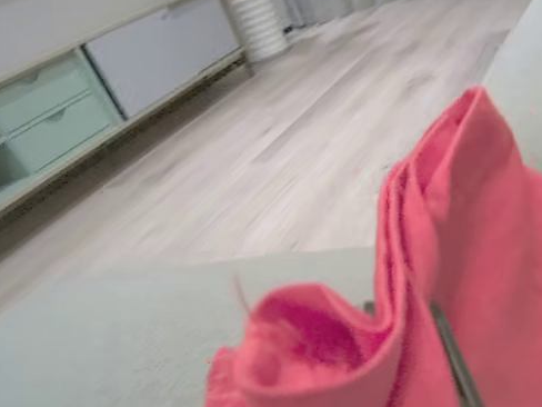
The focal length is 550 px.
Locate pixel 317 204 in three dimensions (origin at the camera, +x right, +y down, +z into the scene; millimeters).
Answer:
(117, 1, 1405)

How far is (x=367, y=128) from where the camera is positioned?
1.736 metres

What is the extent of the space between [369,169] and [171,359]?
1.157 metres

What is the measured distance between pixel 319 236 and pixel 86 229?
1.021 metres

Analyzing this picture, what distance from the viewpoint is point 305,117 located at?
210.1 cm

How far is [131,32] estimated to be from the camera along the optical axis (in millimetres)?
2516

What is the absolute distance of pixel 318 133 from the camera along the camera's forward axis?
188.5cm

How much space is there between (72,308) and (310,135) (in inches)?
57.09

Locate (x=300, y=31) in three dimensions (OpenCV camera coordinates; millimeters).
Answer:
(214, -1144, 3890)

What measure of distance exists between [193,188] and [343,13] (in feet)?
7.809

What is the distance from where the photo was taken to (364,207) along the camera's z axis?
127.8 centimetres

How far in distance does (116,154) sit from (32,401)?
2.446 metres

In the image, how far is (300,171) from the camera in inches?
64.93

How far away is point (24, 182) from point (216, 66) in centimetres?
114.0

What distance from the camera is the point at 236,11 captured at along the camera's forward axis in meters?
3.191

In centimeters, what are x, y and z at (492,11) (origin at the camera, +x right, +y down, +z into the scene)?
(97.7, -85.8, 240.5)

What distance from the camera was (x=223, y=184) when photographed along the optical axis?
181.1 centimetres

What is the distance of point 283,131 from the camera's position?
6.763 ft
